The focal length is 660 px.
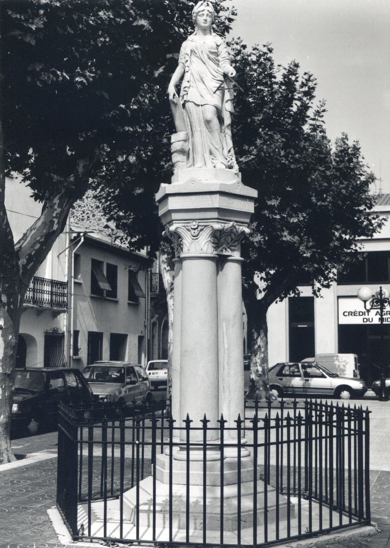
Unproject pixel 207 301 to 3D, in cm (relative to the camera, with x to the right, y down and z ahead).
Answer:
(13, 28, 683)

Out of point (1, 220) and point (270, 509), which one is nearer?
point (270, 509)

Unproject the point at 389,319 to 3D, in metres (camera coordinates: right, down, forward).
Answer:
(10.22, 2.37, 34.84)

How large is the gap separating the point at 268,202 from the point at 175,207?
13436 millimetres

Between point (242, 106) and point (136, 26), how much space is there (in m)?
6.56

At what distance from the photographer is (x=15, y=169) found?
15.1m

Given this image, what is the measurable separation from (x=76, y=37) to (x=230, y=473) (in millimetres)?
9149

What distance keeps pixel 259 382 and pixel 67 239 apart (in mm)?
10134

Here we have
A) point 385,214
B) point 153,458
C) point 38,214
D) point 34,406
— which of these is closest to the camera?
point 153,458

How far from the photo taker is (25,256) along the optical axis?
12508mm

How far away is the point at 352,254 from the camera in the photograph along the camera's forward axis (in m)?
25.8

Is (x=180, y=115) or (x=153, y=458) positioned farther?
(x=180, y=115)

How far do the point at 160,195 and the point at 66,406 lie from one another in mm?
2578

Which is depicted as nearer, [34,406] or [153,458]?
[153,458]

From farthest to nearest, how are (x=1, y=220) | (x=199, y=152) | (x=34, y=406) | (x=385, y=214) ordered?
(x=385, y=214)
(x=34, y=406)
(x=1, y=220)
(x=199, y=152)

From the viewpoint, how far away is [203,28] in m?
7.42

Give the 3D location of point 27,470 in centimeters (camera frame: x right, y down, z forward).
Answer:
(-274, 320, 1083)

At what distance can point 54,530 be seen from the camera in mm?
6703

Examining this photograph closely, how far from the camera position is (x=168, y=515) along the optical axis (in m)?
6.24

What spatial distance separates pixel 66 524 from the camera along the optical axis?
22.3ft

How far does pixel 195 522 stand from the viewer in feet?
20.2

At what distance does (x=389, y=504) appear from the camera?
27.3 feet

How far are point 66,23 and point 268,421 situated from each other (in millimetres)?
9181
